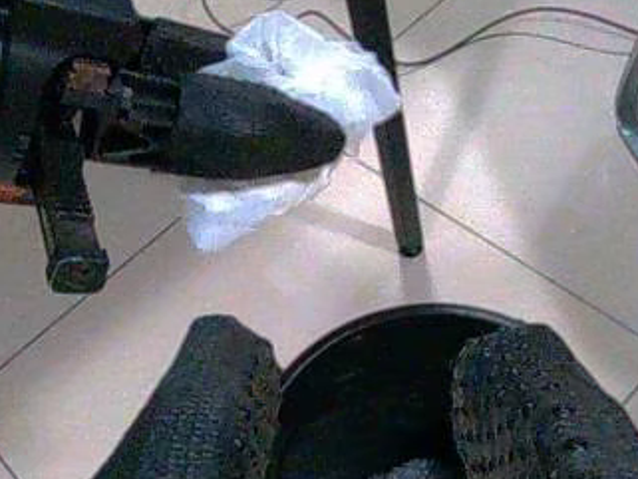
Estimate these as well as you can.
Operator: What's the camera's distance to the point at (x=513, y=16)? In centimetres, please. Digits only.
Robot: 108.4
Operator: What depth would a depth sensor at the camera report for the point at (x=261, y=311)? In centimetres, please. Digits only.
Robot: 88.1
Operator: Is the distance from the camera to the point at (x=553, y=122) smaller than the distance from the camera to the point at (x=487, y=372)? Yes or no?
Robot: no
